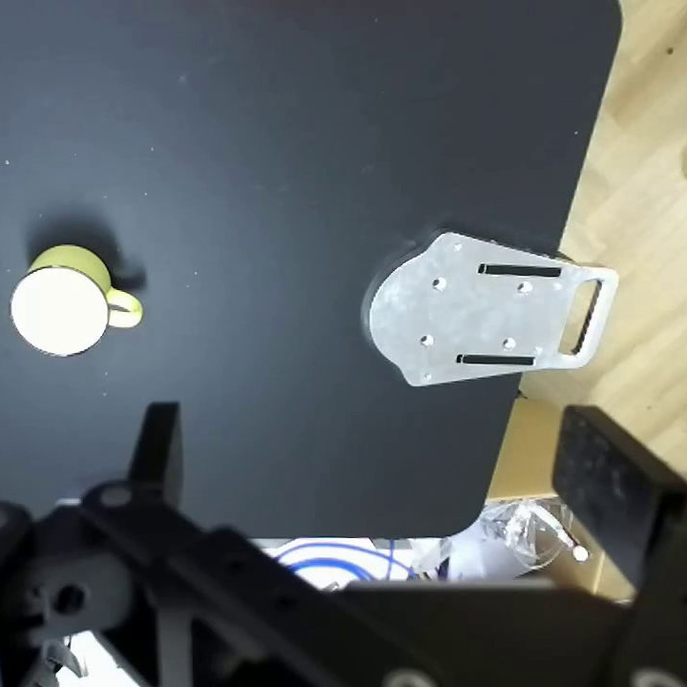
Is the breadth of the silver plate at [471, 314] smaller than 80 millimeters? no
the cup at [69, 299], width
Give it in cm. 10.8 centimeters wide.
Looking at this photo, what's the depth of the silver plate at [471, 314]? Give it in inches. 31.4 inches, roughly.
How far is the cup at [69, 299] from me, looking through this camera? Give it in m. Around 0.674 meters.
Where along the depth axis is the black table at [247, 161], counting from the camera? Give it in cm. It's 71.9 centimeters away.
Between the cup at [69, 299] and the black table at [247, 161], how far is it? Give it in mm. Roughly 229 millimeters.
